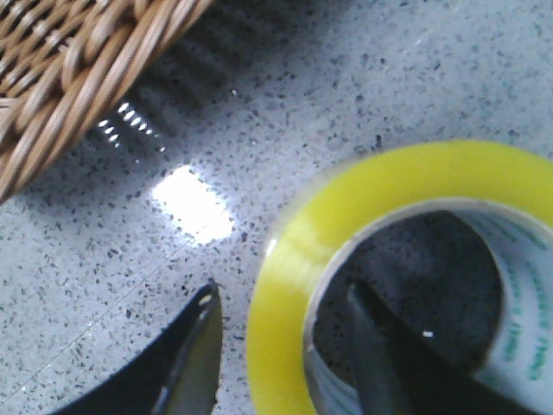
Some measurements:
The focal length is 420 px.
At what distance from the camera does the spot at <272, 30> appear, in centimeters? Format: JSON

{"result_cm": 16}

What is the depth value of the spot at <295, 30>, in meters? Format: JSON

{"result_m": 0.15}

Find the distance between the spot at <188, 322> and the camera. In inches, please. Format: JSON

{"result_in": 4}

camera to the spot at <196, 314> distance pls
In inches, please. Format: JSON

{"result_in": 4}

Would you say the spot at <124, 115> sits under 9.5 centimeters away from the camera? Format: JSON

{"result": false}

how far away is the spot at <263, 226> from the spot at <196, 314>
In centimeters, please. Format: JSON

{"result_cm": 7}

